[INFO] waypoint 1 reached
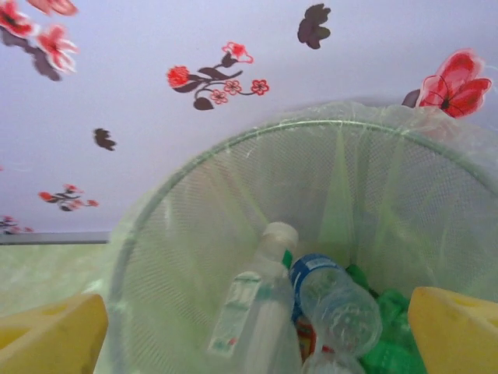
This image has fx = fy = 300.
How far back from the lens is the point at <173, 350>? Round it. 21 cm
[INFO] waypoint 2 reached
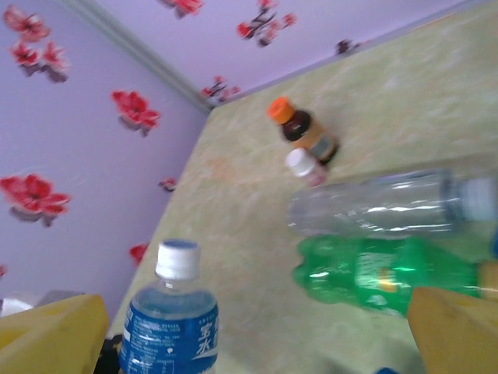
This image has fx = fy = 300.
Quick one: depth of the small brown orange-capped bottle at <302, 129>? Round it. 35 cm
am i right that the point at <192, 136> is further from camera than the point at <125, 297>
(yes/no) yes
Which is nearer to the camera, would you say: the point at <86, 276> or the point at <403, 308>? the point at <403, 308>
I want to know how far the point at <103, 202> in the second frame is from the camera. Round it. 65 cm
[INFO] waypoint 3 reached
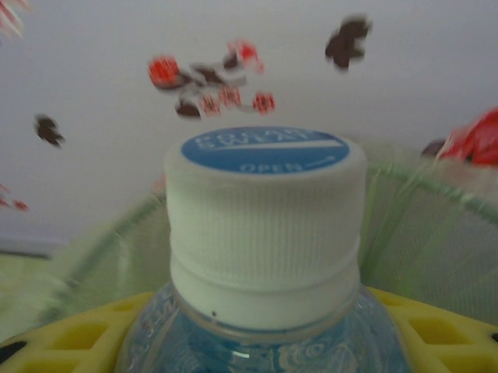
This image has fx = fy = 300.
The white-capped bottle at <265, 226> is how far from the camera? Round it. 6 cm
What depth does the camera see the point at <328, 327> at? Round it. 7 cm
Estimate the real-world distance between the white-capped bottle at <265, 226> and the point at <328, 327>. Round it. 3 cm
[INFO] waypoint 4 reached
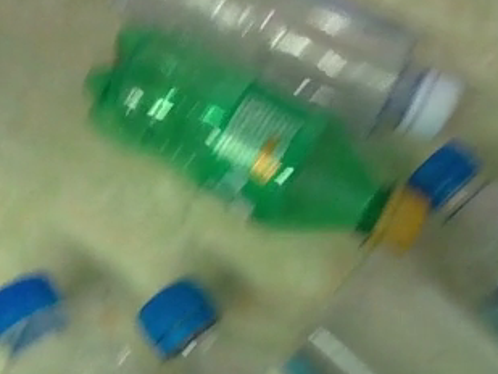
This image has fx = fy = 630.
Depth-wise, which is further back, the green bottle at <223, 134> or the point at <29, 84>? the point at <29, 84>
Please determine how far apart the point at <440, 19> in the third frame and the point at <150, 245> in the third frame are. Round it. 26 cm
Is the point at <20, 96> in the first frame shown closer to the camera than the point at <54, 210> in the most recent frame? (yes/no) no
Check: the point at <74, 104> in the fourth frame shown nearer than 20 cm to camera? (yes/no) no
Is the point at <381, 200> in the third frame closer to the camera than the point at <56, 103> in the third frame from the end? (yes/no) yes
